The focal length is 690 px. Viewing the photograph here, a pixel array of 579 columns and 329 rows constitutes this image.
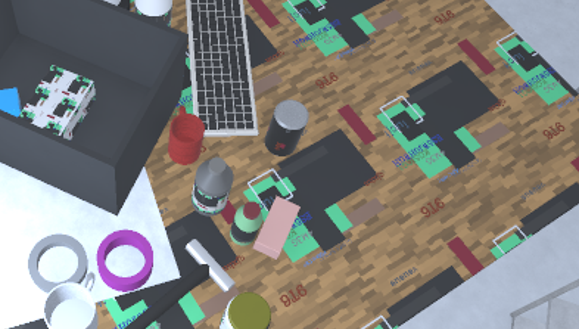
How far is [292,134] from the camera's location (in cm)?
133.9

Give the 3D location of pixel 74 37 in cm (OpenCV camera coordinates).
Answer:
(-44.1, -26.2, 136.4)

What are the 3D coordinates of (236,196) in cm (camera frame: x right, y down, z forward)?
(-10.6, 6.4, 136.6)

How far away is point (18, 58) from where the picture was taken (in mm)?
1398

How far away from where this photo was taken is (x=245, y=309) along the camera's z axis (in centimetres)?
115.7

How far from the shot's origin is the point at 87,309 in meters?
1.21

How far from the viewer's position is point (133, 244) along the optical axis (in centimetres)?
126.5

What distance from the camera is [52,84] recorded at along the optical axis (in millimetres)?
1315

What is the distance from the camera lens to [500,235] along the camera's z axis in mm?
1445

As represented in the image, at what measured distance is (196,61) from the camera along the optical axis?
146.5cm

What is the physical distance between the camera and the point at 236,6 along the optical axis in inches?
60.97
